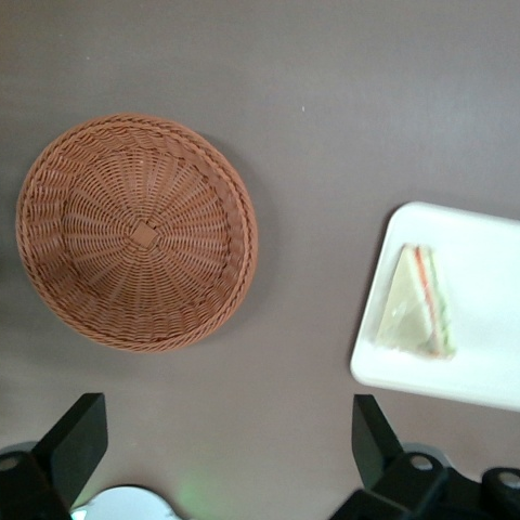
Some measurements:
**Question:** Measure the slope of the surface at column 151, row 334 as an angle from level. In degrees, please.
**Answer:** 59

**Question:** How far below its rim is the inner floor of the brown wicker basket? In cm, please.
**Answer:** 4.1

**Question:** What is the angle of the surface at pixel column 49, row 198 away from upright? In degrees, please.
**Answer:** 35

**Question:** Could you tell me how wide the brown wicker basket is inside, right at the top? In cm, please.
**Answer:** 27.5

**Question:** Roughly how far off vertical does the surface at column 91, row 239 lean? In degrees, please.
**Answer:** 89

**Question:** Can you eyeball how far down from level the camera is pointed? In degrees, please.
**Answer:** 75

